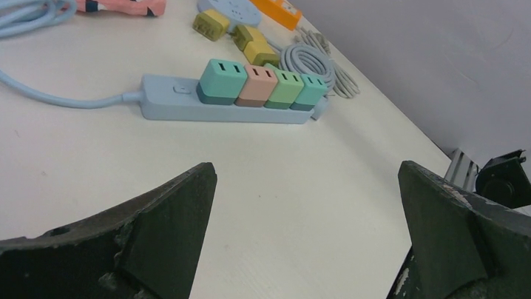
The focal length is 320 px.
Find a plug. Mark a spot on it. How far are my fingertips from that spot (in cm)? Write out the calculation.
Where the fingertips would meet: at (306, 168), depth ~ 14.9 cm
Plug: at (224, 77), depth ~ 33.3 cm
Forward = object depth - fingertip depth = 33.3 - 14.9 = 18.4 cm
Right of the fingertips ~ -8.8 cm
Down from the fingertips ~ -7.2 cm
Straight-line distance = sqrt(forward**2 + right**2 + down**2) = sqrt(18.4**2 + (-8.8)**2 + (-7.2)**2) = 21.6 cm
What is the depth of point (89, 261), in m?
0.064
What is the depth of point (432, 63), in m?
0.739
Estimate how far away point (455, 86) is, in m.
0.728
